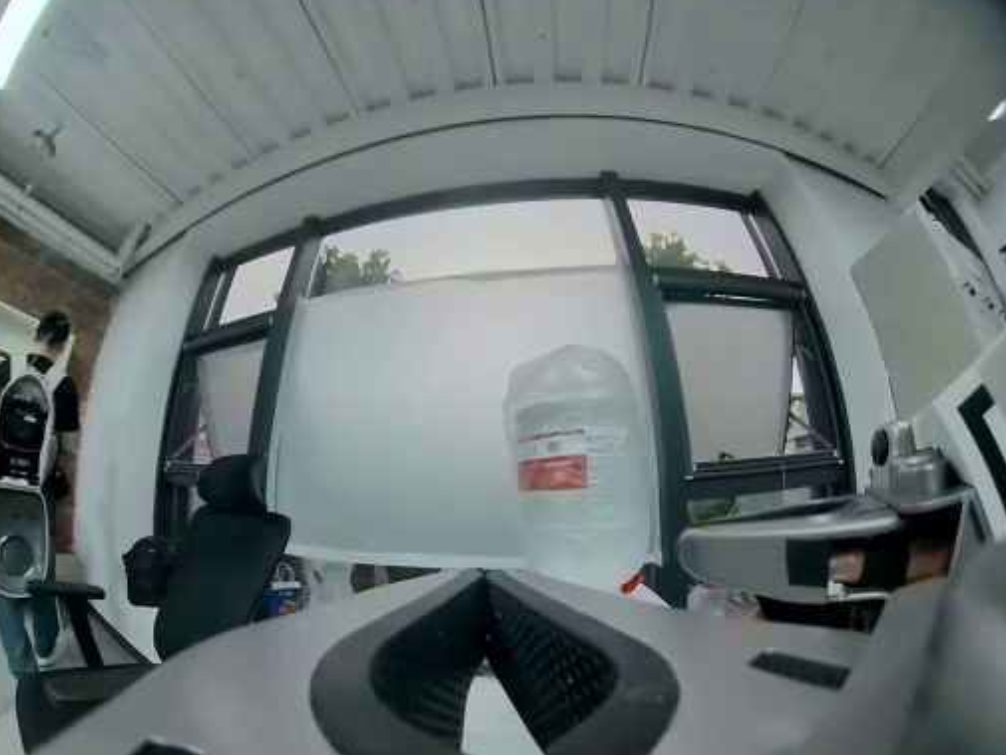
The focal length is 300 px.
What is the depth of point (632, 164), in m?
1.175
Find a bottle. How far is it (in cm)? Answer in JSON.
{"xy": [576, 463], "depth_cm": 48.4}
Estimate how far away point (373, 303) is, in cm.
133.8
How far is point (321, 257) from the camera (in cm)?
150.5
